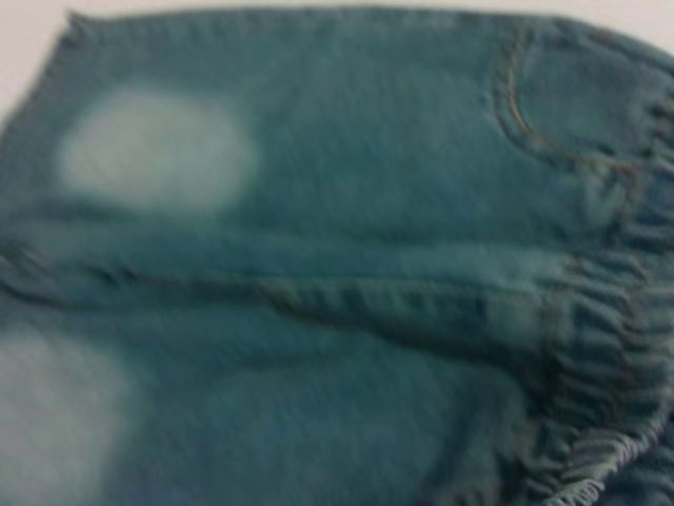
Q: From this vantage point, how far off is the pocket at (x=548, y=105) (mm)? Answer in JSON.
A: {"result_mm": 299}
Q: From this vantage point, how far off is the ruffled waist at (x=599, y=358) (mm)? Answer in JSON.
A: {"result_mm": 223}
Q: From this vantage point, how far off is the spot at pixel (x=98, y=378) (mm)? Answer in JSON.
A: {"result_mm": 330}
Q: From this vantage point, how far off is the spot at pixel (x=48, y=381) (mm)? Answer in JSON.
A: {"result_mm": 344}
